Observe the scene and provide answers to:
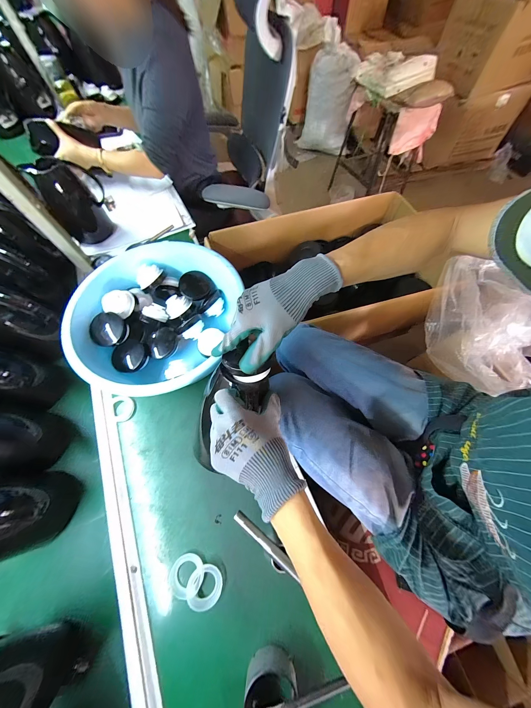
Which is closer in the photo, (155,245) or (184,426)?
(184,426)

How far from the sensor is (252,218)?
1.138 meters

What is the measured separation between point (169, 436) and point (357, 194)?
2.301 m

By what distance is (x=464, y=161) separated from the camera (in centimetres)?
182.4

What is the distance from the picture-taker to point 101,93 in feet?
3.888

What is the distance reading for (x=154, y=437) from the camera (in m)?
0.506

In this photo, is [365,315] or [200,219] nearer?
[365,315]

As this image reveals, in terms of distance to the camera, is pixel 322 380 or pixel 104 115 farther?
pixel 104 115

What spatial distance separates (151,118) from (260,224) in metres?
0.452

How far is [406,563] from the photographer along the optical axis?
1.243 feet

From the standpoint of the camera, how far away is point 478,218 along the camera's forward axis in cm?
26.9

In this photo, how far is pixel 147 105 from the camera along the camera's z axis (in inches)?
27.18

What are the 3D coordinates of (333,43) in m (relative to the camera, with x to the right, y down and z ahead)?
(0.503, -2.300, 1.712)

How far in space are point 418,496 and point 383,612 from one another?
19.9cm

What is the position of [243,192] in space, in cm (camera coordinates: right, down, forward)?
(-8.4, -61.8, 88.4)

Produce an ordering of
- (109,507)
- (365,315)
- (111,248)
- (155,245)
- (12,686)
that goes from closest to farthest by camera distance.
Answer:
(12,686) < (109,507) < (155,245) < (365,315) < (111,248)

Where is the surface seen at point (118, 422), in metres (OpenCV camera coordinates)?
(-0.332, 0.155, 0.519)

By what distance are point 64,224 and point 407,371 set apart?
1014 millimetres

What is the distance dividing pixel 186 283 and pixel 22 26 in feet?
4.933

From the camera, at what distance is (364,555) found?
1.551 ft

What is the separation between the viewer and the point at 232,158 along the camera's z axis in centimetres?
125.0

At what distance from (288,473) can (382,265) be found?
278mm

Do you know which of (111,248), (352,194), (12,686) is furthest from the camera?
(352,194)
